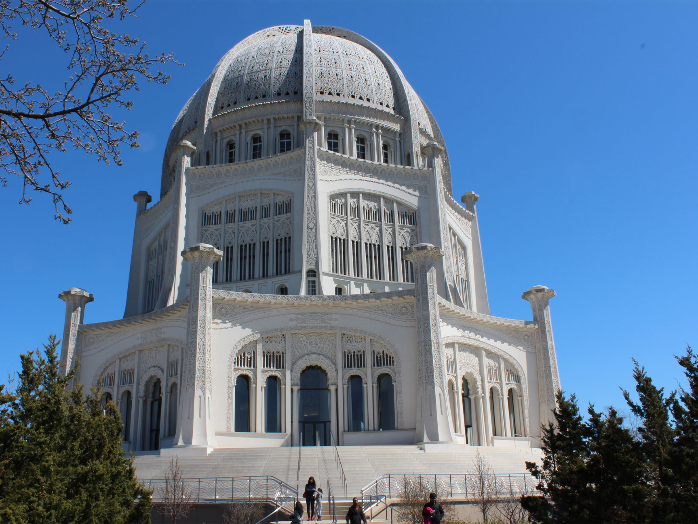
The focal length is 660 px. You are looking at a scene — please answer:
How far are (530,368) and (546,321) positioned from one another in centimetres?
261

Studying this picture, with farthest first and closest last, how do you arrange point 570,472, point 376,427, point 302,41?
point 302,41, point 376,427, point 570,472

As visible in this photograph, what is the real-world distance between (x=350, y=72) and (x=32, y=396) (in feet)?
102

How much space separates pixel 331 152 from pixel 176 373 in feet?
49.4

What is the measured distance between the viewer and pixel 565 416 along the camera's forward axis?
16852 millimetres

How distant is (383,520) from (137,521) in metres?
6.69

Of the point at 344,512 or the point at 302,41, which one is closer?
the point at 344,512

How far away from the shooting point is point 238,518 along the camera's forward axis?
18.3 m

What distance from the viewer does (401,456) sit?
2451 centimetres

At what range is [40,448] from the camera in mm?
15535

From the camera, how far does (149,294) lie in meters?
40.3

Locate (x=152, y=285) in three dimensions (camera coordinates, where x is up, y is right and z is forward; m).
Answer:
(-1.41, -12.05, 40.20)

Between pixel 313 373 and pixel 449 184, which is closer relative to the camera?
pixel 313 373

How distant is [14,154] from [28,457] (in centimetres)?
814

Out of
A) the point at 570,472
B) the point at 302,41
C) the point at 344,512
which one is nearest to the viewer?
the point at 570,472

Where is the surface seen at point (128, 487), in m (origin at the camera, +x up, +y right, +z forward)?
(-5.83, -5.69, 16.98)

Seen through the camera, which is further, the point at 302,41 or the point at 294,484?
the point at 302,41

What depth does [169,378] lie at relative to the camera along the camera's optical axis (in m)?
29.9

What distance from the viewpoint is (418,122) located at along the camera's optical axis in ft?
145

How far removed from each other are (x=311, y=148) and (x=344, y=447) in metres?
17.5

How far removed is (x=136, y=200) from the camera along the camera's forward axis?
43.8 metres

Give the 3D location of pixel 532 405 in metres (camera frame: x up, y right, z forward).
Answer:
(-7.18, 9.22, 33.13)

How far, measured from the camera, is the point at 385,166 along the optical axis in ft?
125
